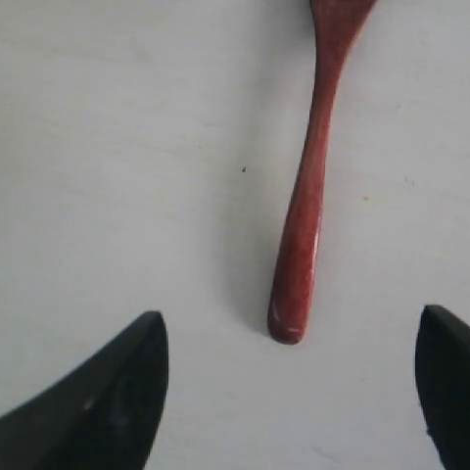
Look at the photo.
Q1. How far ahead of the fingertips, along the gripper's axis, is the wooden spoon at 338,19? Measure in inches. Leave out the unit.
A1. 3.6

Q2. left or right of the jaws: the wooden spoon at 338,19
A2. right

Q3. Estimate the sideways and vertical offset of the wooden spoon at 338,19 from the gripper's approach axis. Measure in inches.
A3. right 0.7, then up 3.0

